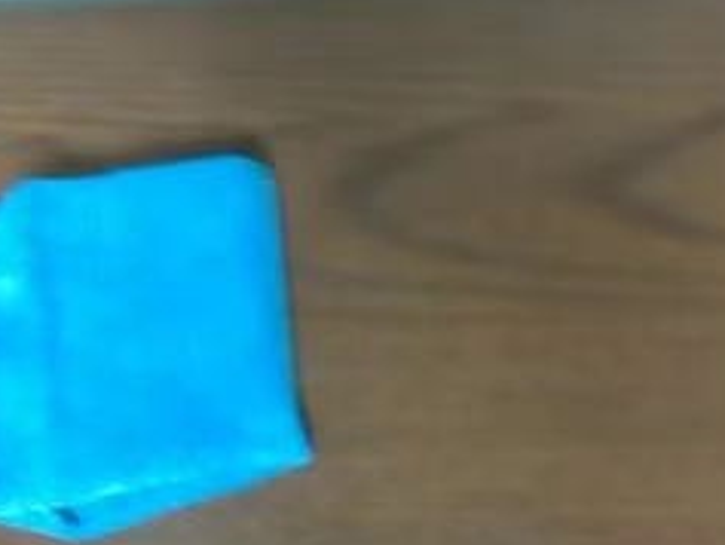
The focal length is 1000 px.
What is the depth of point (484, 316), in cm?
42.7
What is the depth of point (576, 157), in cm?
44.2
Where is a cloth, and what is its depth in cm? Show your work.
Position in the image: (62, 338)
Edge pixels: (44, 178), (90, 537)
Size in pixels = sqrt((90 - 44)^2 + (537 - 178)^2) = 362 px
True size ≈ 14.6 cm
Distance from the camera = focal length * true size / size in pixels = 1000 * 14.6 / 362 = 40.3 cm
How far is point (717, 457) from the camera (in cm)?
41.4
